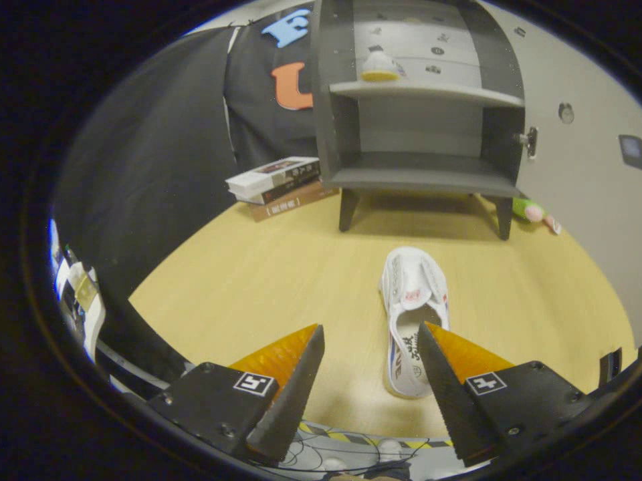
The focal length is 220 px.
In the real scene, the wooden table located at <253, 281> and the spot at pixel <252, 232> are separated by 21.0 centimetres, point to point.
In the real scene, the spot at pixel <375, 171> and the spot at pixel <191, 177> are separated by 83.8 centimetres, point to point.
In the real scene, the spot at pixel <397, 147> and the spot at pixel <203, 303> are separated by 61.6 centimetres, point to point.
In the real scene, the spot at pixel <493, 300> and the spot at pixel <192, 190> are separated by 109.5 centimetres, point to point.
